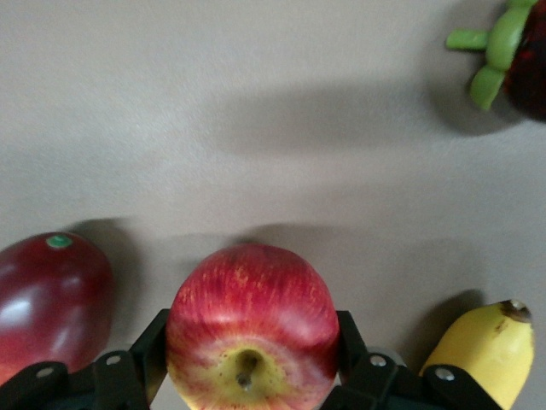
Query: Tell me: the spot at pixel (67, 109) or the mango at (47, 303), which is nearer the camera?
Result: mango at (47, 303)
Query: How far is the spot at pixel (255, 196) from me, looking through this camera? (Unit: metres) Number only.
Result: 0.179
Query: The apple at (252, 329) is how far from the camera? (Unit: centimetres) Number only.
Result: 11.3
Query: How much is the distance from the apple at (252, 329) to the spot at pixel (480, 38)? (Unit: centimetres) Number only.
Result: 15.4
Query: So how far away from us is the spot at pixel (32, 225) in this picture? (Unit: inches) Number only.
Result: 7.3
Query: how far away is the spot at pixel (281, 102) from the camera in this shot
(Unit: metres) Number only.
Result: 0.167
